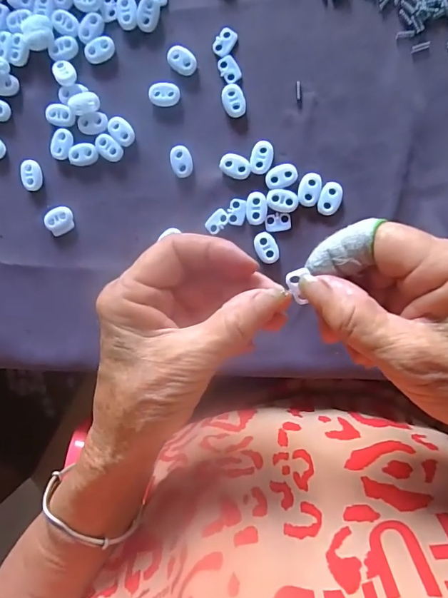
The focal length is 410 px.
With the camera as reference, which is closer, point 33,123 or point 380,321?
point 380,321

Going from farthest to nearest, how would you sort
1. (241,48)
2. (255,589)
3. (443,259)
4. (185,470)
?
(241,48), (185,470), (255,589), (443,259)

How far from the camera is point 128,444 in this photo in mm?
197

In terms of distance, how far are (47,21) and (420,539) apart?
39.9 centimetres

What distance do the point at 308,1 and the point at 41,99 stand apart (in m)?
0.206

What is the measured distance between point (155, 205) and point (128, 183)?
27mm

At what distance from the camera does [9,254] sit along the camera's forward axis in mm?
326

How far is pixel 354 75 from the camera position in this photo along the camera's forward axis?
284mm

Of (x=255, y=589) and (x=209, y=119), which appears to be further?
(x=209, y=119)

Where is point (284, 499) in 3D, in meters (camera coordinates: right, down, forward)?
(0.035, 0.116, 0.238)

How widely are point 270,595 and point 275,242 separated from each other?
208mm

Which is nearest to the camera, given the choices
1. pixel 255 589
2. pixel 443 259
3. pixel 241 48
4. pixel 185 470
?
pixel 443 259

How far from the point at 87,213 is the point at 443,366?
0.858 feet

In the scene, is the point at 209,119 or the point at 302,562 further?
the point at 209,119

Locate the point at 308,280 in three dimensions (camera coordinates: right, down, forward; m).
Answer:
(0.039, -0.008, 0.191)

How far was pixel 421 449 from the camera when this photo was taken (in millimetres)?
258

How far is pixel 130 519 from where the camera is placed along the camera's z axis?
0.242 metres

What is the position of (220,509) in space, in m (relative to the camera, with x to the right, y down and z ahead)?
(-0.002, 0.114, 0.223)

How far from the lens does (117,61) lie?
11.98 inches

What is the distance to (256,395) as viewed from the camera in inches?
13.31

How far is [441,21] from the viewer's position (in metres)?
0.273

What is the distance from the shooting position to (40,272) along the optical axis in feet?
1.062

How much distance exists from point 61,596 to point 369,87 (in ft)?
1.235
